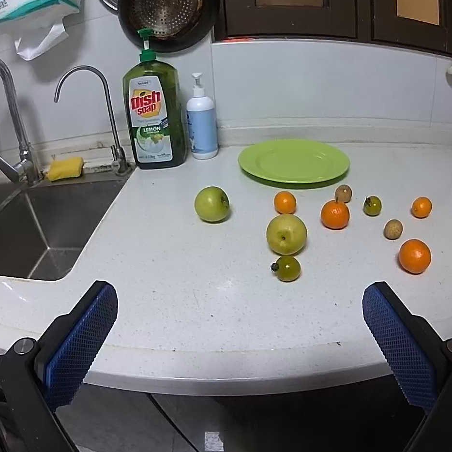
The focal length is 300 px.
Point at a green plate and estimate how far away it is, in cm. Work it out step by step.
Position in the image: (290, 161)
Opposite edges: (238, 161), (349, 161)
Size in the image = 349 - 238 = 111 px
Real size ≈ 22.0 cm
Distance = focal length * real size / size in the image = 300 * 22.0 / 111 = 59.5 cm
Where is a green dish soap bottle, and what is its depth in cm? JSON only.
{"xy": [150, 85], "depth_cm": 52.8}
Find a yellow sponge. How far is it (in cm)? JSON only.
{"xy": [69, 168], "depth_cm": 64.3}
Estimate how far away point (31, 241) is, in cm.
64.5
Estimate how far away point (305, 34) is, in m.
0.66
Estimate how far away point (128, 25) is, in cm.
54.4
